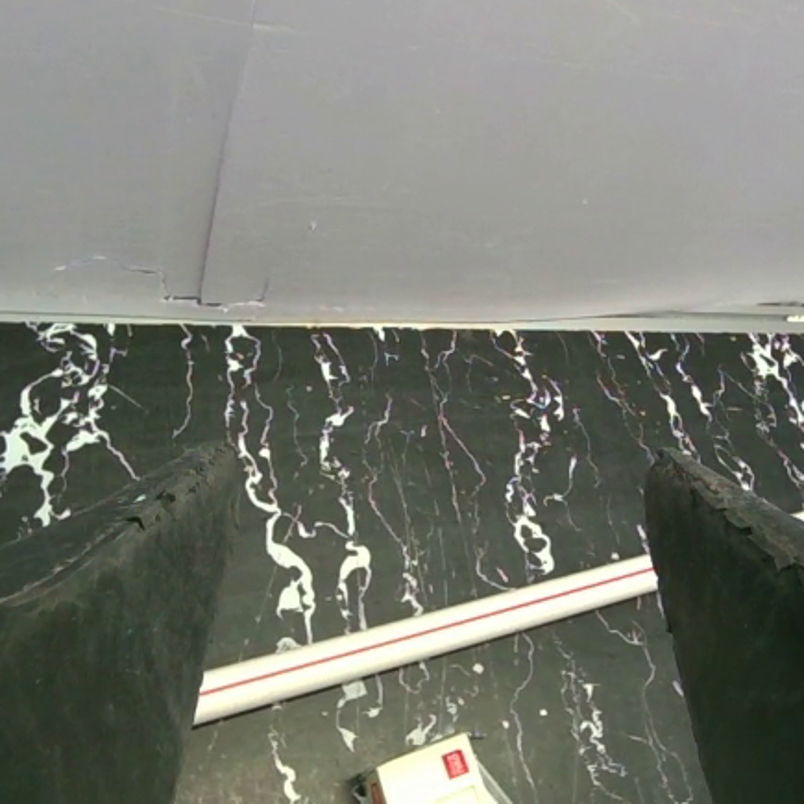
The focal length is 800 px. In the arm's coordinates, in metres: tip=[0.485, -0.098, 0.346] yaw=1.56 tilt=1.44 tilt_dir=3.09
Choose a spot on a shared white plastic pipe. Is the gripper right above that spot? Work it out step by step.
Shared white plastic pipe: at (261, 682)
Going straight down, the gripper lands at: (223, 715)
Offset right in the picture ≈ 0.016 m
Offset up in the picture ≈ 0.015 m
Picture right, in the arm's axes = (cos(yaw), sin(yaw)) = (cos(1.56), sin(1.56)) = (0.011, 1.000)
Picture up, in the arm's axes = (-sin(yaw), cos(yaw)) = (-1.000, 0.011)
Move = offset right · picture right + offset up · picture up = 0.016 · (0.011, 1.000) + 0.015 · (-1.000, 0.011) = (-0.015, 0.016) m
Target = tip + move = (0.485, -0.098) + (-0.015, 0.016) = (0.470, -0.082) m
Length of the move = √((-0.015)² + 0.016²) = 0.022 m
Lined up (within 0.02 m)? 0.022 ≥ 0.02, so no
